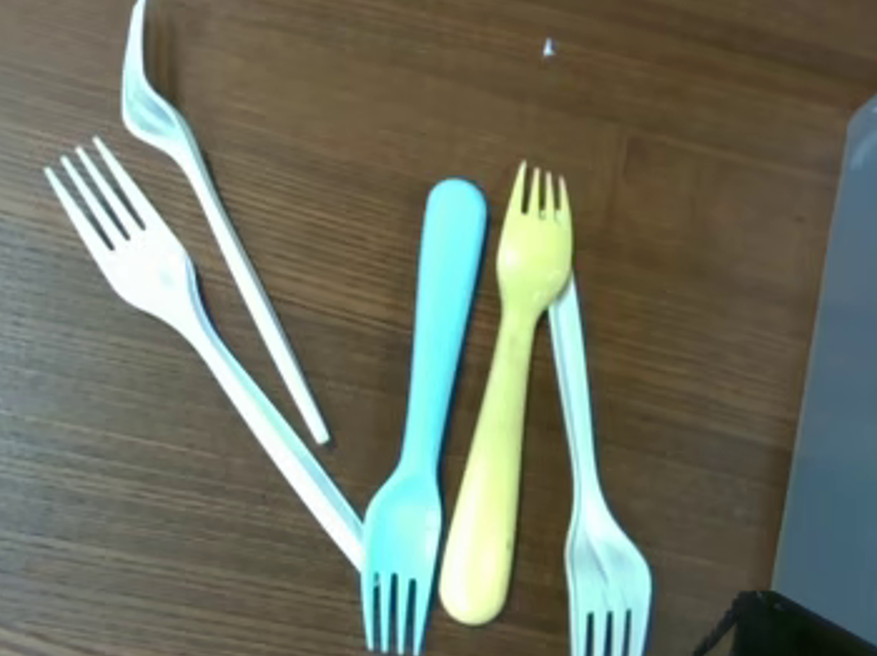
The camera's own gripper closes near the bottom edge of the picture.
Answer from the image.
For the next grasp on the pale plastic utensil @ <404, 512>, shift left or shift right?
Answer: right
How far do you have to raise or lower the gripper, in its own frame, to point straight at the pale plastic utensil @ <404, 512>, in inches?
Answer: down: 3.6 inches
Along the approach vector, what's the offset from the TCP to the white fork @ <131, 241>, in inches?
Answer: 7.4 inches
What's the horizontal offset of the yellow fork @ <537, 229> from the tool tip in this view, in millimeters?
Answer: right: 66 millimeters
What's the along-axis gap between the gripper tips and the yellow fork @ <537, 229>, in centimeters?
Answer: 20.1 centimeters
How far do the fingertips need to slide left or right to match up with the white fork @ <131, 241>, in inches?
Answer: left: 2.8 inches
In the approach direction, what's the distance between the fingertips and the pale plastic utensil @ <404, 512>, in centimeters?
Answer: 14.0 centimeters
